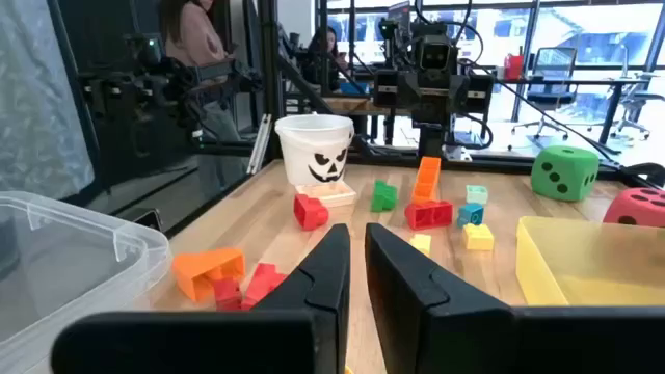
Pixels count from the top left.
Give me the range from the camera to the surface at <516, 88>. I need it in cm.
approx. 442.3 cm

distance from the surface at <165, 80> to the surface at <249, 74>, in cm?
approx. 30.7 cm

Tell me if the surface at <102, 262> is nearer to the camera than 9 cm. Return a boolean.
false

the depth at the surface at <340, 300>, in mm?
approx. 66 mm

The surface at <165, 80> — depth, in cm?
approx. 78.3 cm

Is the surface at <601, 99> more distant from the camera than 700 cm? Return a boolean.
false

